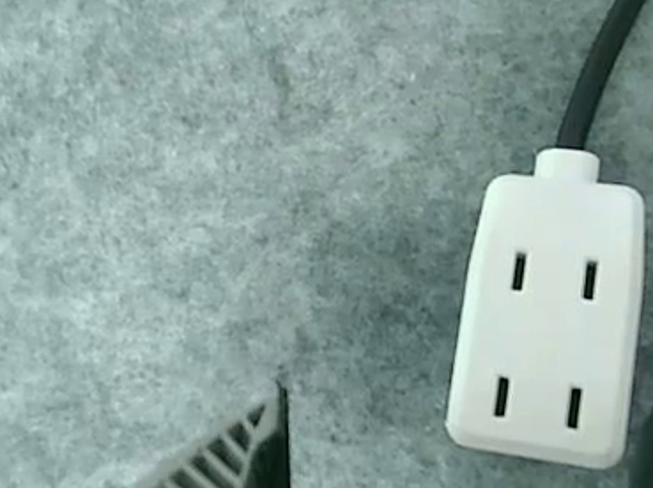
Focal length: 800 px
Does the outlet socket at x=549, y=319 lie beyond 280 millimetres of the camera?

nope

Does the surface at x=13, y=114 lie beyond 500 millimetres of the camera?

nope

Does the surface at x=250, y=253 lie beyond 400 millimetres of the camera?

nope

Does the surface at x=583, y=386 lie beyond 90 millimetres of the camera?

yep

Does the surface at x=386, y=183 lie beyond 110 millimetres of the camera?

yep

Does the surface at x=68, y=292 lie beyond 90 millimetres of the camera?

yep

